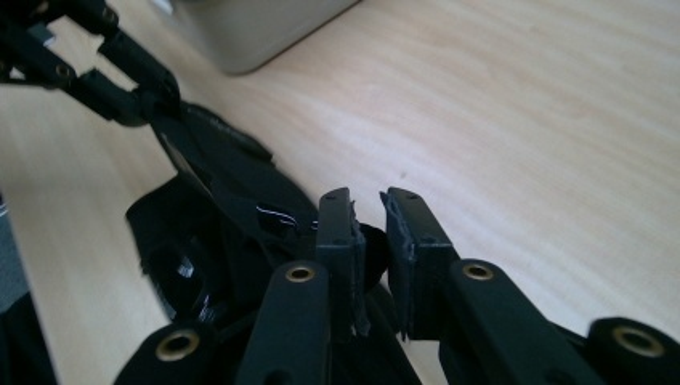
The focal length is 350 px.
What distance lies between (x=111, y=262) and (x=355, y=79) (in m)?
0.225

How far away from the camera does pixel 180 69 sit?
1.073 feet

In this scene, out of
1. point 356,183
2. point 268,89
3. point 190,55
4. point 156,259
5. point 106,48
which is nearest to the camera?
point 106,48

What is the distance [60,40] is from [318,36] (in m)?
0.282

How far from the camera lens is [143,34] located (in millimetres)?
368

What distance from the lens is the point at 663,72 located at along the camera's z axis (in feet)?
0.833

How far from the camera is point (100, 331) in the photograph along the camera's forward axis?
20.6 cm

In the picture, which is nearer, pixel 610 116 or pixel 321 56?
pixel 610 116

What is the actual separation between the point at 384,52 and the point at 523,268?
20.8cm

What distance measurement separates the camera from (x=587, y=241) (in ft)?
0.647

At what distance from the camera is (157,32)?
0.365 meters

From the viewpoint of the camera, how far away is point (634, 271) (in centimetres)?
18.6

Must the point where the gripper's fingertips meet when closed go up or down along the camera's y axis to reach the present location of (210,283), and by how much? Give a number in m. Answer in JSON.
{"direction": "down", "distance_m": 0.041}

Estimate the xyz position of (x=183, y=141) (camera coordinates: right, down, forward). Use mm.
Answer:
(-81, -27, 181)

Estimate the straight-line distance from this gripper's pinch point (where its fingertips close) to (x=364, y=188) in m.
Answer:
0.123

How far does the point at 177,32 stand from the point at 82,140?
142 mm

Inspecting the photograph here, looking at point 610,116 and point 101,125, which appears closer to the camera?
point 610,116

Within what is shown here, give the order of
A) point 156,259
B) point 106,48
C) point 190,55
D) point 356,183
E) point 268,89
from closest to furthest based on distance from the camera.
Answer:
point 106,48, point 156,259, point 356,183, point 268,89, point 190,55

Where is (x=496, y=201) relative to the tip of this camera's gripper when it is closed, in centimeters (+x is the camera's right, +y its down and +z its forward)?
(9.0, -0.3, 10.5)

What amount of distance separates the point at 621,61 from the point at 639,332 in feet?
0.966

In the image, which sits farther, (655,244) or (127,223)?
(127,223)

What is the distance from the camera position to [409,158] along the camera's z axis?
0.796 feet

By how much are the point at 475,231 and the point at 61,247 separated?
0.912ft

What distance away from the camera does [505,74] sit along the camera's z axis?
0.272 meters

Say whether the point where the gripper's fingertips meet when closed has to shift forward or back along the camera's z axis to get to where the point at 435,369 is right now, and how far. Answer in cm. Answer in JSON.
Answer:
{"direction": "forward", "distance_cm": 6.1}

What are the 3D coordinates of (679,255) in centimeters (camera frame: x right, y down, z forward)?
(18.4, 3.4, 18.7)

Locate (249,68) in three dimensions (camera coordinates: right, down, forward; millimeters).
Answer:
(-78, -110, 304)
